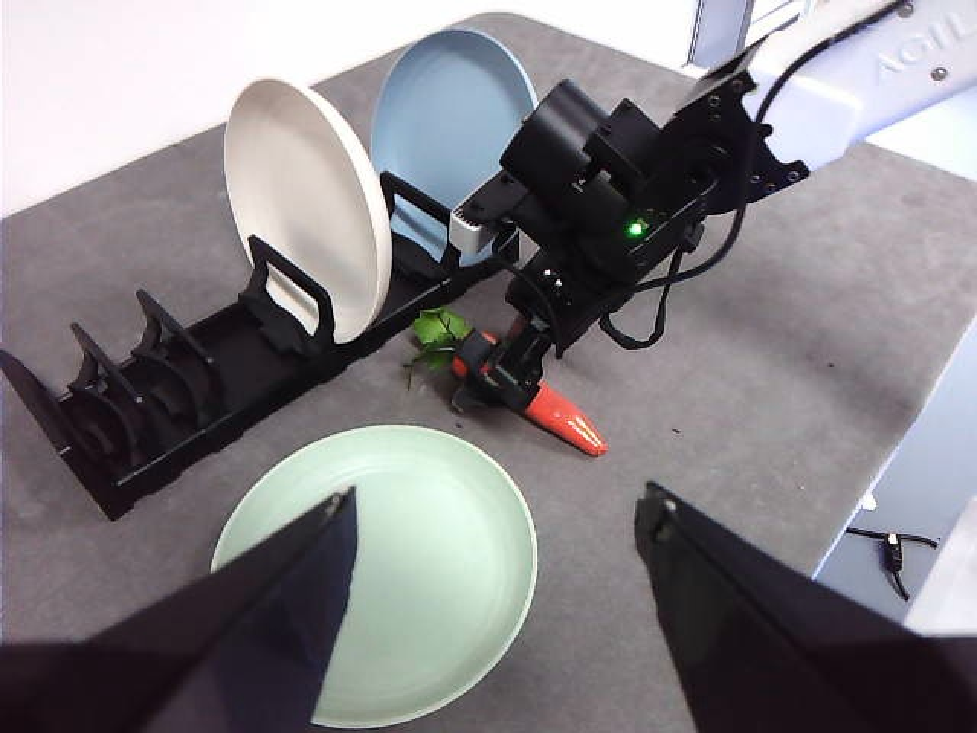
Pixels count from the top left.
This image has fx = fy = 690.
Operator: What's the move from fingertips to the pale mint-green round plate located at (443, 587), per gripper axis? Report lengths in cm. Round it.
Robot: Left: 4cm / down: 21cm / forward: 26cm.
